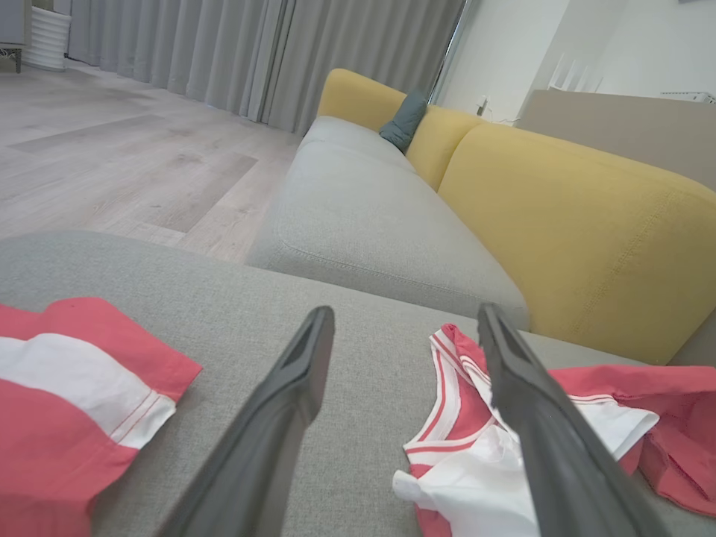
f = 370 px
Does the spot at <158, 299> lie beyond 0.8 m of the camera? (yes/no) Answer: No.
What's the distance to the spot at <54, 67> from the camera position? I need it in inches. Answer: Maybe 105.5 in.
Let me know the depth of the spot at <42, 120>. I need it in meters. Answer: Around 1.752 m.
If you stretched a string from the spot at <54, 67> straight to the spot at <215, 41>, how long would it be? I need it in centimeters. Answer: Looks like 118.5 cm.
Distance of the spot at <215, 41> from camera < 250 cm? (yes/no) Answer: No.
